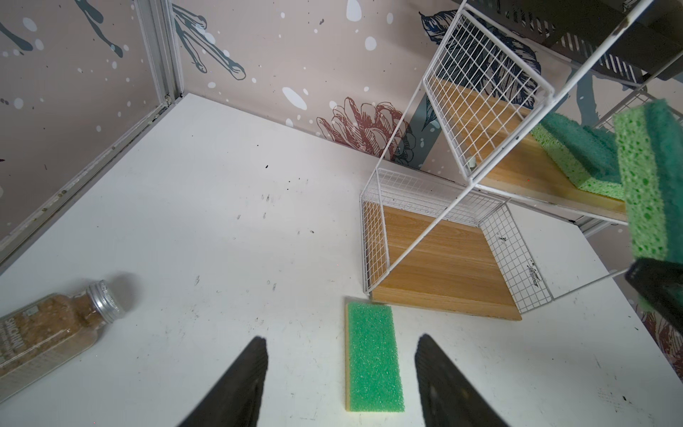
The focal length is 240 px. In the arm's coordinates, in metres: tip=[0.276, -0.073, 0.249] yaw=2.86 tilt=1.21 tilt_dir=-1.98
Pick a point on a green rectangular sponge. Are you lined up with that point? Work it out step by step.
Green rectangular sponge: at (373, 378)
Going straight down, the gripper lands at: (270, 404)
Offset right in the image ≈ 0.117 m
Offset up in the image ≈ 0.023 m
Image right, in the arm's axes = (cos(yaw), sin(yaw)) = (cos(2.86), sin(2.86)) = (-0.961, 0.278)
Image up, in the arm's axes = (-sin(yaw), cos(yaw)) = (-0.278, -0.961)
Move = offset right × image right + offset up × image up = 0.117 × (-0.961, 0.278) + 0.023 × (-0.278, -0.961) = (-0.119, 0.010) m
New position = tip + move = (0.276, -0.073) + (-0.119, 0.010) = (0.157, -0.063) m
Distance to move = √((-0.119)² + 0.010²) = 0.119 m
Lined up (within 0.02 m)? 0.119 ≥ 0.02, so no
